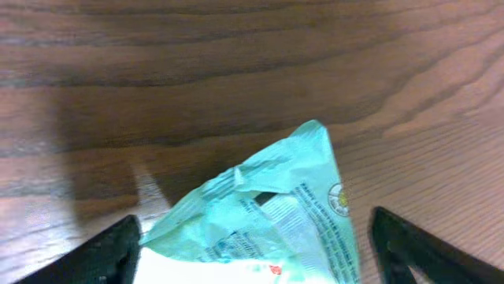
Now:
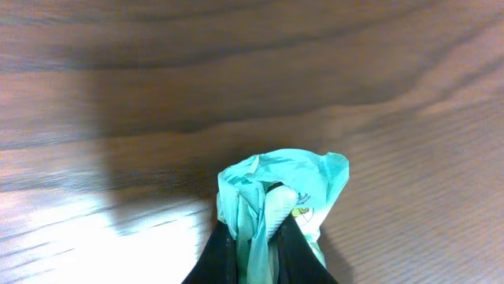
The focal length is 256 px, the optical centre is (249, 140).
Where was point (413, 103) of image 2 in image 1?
[380, 124]
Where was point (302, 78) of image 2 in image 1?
[280, 99]
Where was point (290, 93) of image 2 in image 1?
[270, 112]
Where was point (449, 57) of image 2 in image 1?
[409, 85]
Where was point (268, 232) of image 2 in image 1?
moved
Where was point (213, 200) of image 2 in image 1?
hidden
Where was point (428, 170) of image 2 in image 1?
[396, 185]
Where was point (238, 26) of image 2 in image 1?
[223, 52]
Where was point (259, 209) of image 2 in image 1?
moved
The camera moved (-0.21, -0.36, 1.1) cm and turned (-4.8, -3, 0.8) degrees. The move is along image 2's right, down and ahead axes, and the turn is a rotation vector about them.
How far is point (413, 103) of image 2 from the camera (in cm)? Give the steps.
In image 1: (380, 124)
Lens distortion: small
Corrected for the turn = (380, 124) rotated by (4.8, 3, -0.8) degrees = (398, 100)
Parallax in x = 398 − 413 = -15 px
Pixels from centre = 398 − 249 = 149 px
Depth = (focal length × move right − pixels from centre × move ahead) / parallax = (256 × (-0.21) − 149 × 1.1) / (-15) = (-53.76 − 163.9) / (-15) = -217.66 / (-15) = 14.5 cm
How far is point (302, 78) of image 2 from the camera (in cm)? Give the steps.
In image 1: (280, 99)
Lens distortion: small
Corrected for the turn = (280, 99) rotated by (4.8, 3, -0.8) degrees = (294, 76)
Parallax in x = 294 − 302 = -8 px, too small to triangulate
Depth by eye ≈ 11.7 cm
